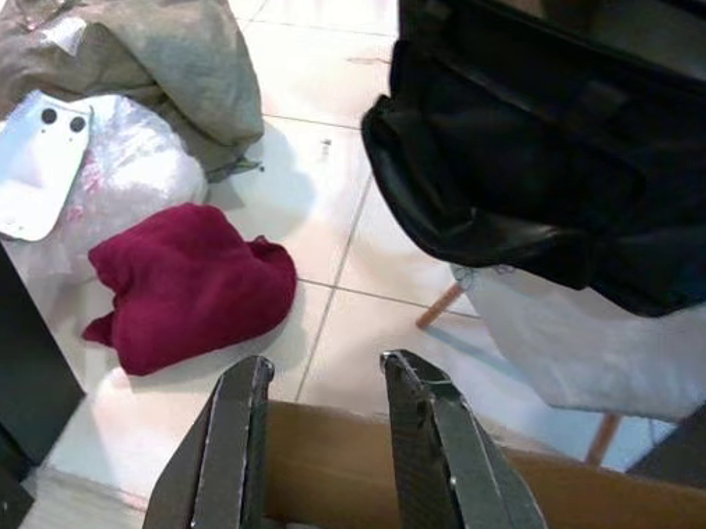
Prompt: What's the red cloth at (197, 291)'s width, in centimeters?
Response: 32.7 centimeters or so.

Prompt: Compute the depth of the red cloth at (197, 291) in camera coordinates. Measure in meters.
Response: 0.910 meters or so.

